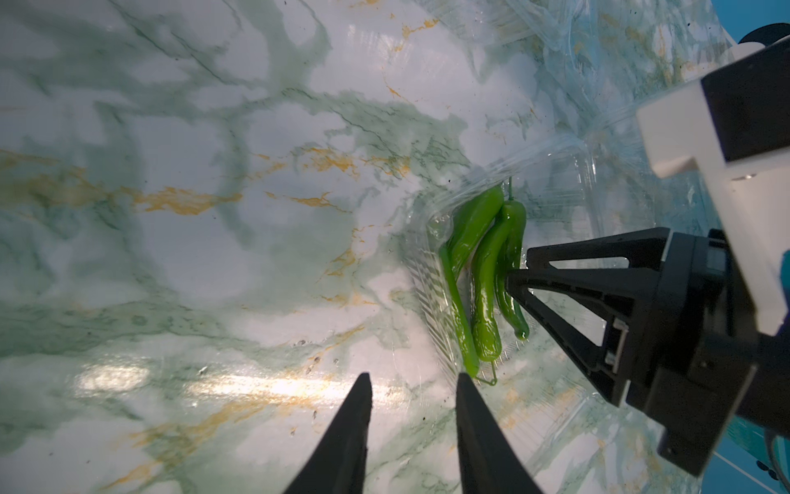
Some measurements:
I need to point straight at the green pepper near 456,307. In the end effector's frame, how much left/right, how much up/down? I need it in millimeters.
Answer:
31 right, then 30 down
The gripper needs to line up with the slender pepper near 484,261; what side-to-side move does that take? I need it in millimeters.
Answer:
51 right
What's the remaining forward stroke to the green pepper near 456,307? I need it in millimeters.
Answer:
73
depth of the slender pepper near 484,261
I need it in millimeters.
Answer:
183
